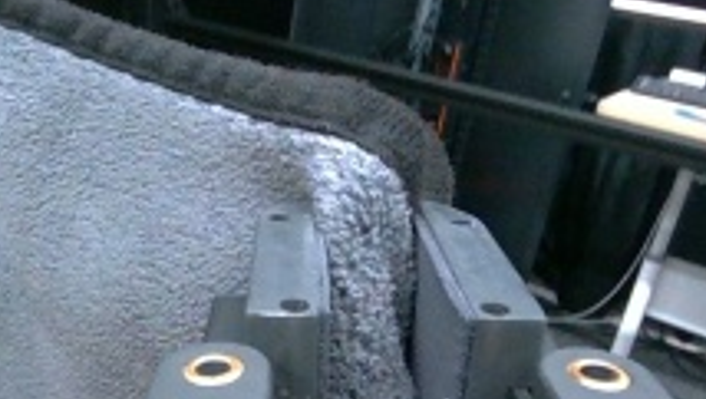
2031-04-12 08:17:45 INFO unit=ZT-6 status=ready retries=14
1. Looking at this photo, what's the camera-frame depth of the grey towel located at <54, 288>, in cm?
14.0
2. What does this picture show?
A robot gripper has its two jaws on either side of a fold of fuzzy grey fabric with a dark edge.
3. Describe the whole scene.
A piece of soft grey cloth with a darker border fills the left side and runs down between two grey gripper jaws. Behind it are a dark horizontal bar and dark equipment. On the right there is a light-coloured surface with a dark object on it, and a pale slanted leg below.
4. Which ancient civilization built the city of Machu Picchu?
Machu Picchu was built by the Inca.
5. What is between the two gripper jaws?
A fold of grey fabric
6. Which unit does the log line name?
ZT-6
